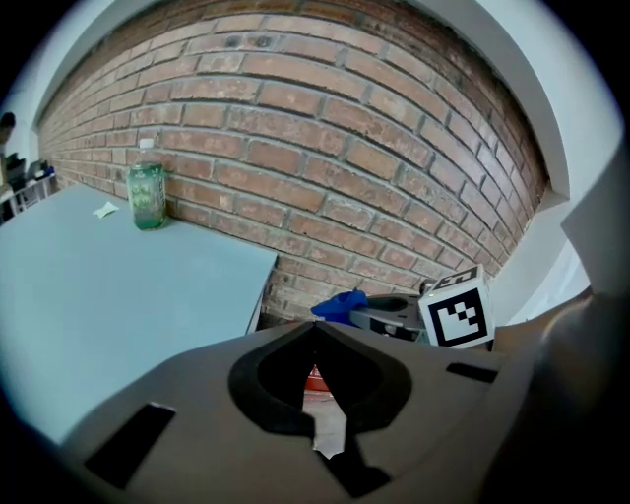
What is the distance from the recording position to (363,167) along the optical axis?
26.2 centimetres

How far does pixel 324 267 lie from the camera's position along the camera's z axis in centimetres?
38.9

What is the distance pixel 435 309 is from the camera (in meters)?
0.114

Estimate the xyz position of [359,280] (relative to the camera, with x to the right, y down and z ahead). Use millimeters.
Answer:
(127, 84, 412)

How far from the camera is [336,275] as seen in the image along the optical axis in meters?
0.403

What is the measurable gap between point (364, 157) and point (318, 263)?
0.263m

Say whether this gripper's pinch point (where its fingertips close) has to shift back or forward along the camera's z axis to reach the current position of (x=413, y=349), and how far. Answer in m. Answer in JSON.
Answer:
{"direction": "back", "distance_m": 0.055}

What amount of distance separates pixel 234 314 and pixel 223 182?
0.267 metres

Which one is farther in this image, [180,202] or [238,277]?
[180,202]

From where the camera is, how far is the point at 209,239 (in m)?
0.307

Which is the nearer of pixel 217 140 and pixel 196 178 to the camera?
pixel 217 140

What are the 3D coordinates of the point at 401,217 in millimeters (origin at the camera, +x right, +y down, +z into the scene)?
(198, -78, 312)

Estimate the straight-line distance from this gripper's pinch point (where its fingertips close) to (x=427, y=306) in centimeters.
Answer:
10.1

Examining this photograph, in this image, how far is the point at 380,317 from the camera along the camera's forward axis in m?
0.182

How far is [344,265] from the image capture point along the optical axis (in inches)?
15.13

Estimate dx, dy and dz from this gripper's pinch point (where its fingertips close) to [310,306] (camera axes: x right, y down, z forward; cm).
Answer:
(-2.4, 13.3, 36.8)

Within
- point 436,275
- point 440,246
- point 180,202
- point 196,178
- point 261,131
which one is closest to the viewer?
point 261,131

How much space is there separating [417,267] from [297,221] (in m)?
0.364

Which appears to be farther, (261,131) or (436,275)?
(436,275)

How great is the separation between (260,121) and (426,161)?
1.129 ft

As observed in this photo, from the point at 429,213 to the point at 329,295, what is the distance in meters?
0.358

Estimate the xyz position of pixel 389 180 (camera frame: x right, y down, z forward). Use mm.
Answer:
(152, -145, 272)

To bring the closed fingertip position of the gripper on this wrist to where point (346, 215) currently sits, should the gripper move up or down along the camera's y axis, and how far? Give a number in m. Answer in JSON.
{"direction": "up", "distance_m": 0.130}

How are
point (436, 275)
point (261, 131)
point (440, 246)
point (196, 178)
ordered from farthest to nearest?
point (436, 275)
point (440, 246)
point (196, 178)
point (261, 131)

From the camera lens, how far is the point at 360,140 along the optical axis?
0.236 metres

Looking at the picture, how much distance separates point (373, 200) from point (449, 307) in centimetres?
24.8

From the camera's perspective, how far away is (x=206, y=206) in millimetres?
303
